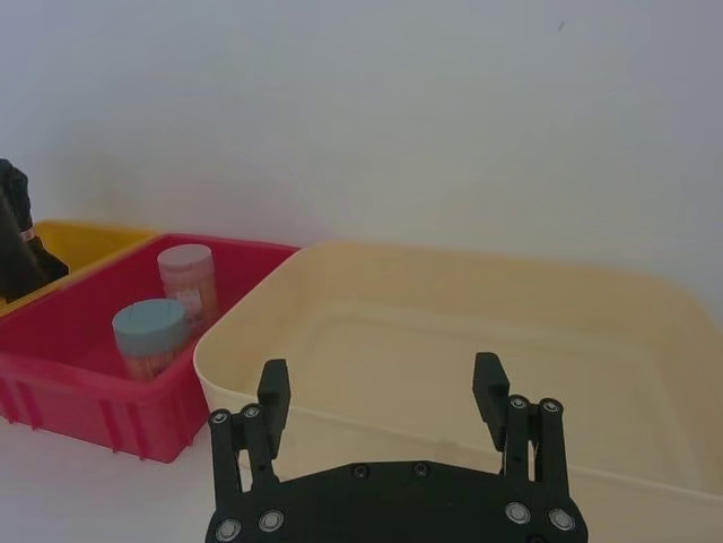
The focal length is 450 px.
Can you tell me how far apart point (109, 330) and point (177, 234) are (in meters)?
0.13

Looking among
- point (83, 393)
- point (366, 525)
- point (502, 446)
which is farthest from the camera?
point (83, 393)

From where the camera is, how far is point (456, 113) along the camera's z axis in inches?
15.28

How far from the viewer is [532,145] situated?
14.89 inches

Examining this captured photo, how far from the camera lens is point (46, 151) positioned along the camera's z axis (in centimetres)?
54.1

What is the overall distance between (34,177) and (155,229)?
17.8 centimetres

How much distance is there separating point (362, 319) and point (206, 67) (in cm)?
30.1

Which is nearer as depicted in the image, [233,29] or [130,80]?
[233,29]

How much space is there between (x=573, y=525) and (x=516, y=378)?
0.30 m

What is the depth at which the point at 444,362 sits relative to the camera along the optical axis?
40.8 cm

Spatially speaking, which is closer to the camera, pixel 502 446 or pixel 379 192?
pixel 502 446

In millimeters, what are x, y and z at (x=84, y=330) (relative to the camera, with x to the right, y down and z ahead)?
(-260, 55, 410)

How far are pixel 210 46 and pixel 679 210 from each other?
453mm

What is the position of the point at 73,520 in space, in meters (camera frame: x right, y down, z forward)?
(-0.178, 0.153, 0.270)

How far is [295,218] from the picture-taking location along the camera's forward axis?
0.49 m

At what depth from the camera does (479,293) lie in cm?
45.1

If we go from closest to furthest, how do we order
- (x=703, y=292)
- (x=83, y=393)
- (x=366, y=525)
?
1. (x=366, y=525)
2. (x=83, y=393)
3. (x=703, y=292)

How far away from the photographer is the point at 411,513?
0.10 m

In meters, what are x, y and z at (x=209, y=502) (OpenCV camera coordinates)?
(-0.098, 0.146, 0.279)

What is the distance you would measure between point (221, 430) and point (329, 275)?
338 millimetres

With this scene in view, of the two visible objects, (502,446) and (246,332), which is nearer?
(502,446)

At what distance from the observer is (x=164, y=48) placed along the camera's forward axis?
0.45 metres

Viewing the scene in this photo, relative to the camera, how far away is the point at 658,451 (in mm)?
311
